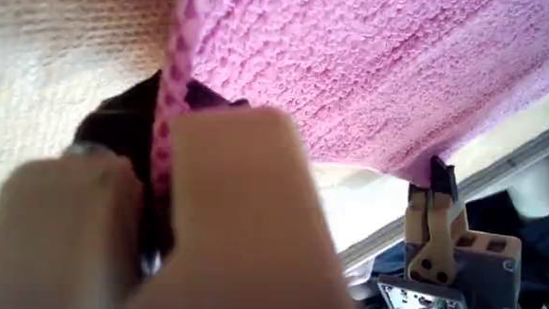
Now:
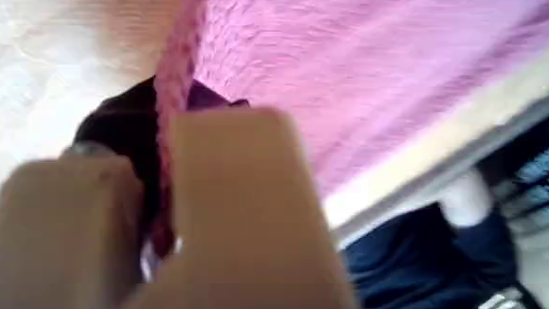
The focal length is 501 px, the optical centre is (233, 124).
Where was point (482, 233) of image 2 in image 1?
out of view
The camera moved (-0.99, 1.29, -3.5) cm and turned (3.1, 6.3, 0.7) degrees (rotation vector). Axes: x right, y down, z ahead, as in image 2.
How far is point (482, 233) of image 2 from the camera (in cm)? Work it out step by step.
Same point in image 1: out of view, so can't triangulate
Estimated depth ≈ 100.9 cm
